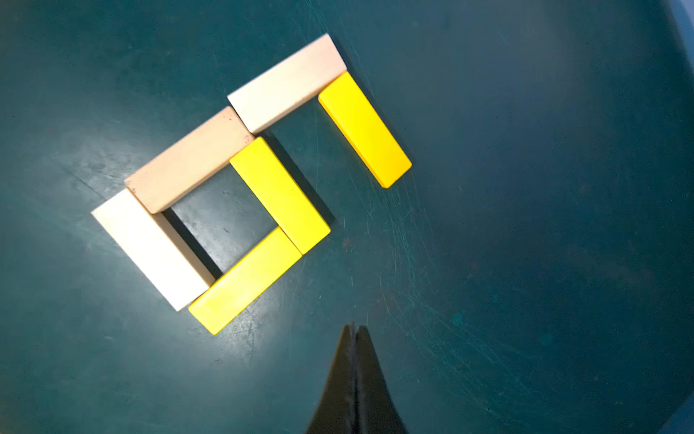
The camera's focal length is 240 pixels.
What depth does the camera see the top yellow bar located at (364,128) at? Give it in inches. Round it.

8

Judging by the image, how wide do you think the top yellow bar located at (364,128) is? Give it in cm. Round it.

3

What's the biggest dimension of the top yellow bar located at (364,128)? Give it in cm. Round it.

9

